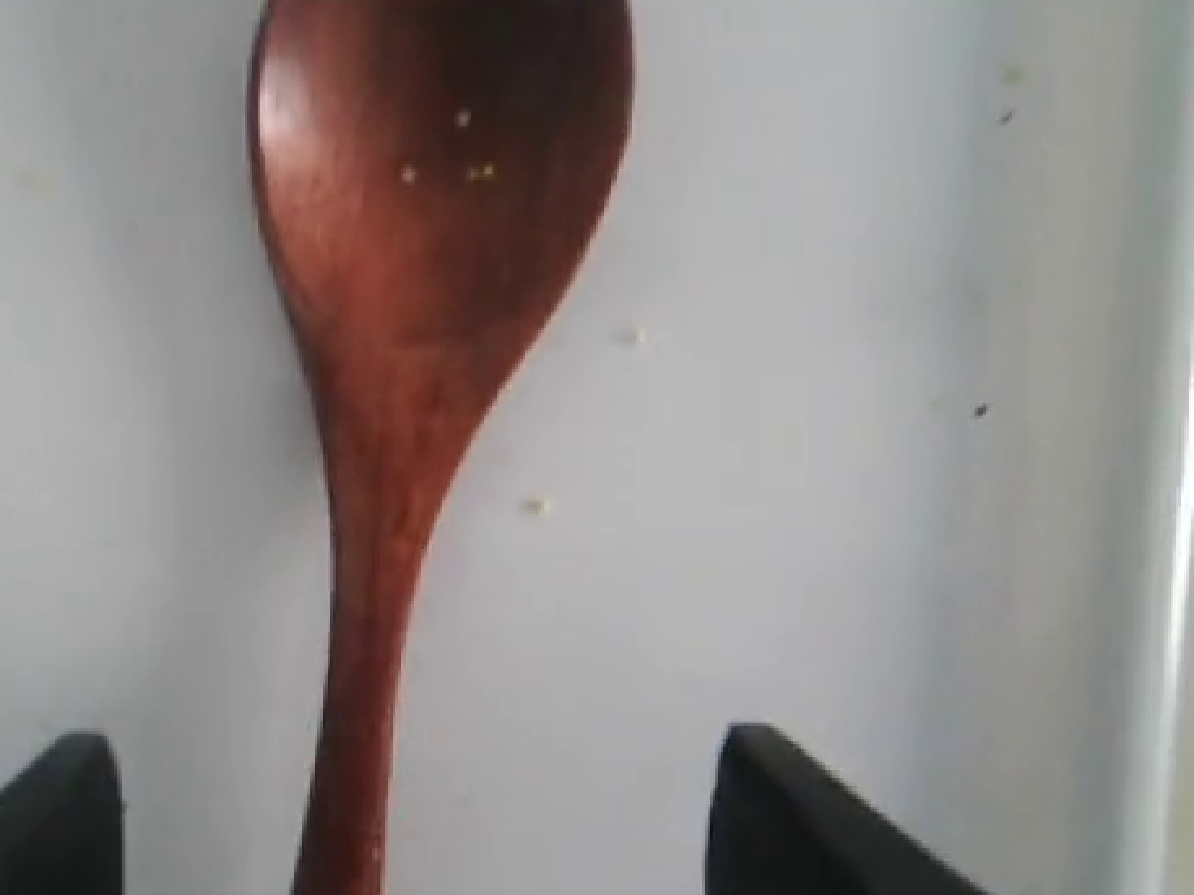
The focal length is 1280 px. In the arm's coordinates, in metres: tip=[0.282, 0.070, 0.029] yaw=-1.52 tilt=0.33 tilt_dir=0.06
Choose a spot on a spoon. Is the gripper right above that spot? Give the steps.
Spoon: at (443, 66)
Going straight down, the gripper lands at: (415, 738)
Offset right in the picture: about 0.001 m
Offset up in the picture: about 0.079 m
Picture right, in the arm's axes = (cos(yaw), sin(yaw)) = (cos(-1.52), sin(-1.52)) = (0.051, -0.999)
Picture up, in the arm's axes = (-sin(yaw), cos(yaw)) = (0.999, 0.051)
Move = offset right * picture right + offset up * picture up = 0.001 * (0.051, -0.999) + 0.079 * (0.999, 0.051) = (0.079, 0.003) m
New position = tip + move = (0.282, 0.070) + (0.079, 0.003) = (0.361, 0.073) m
Length of the move = sqrt(0.079^2 + 0.003^2) = 0.079 m
Lined up (within 0.02 m)? 0.079 >= 0.02, so no
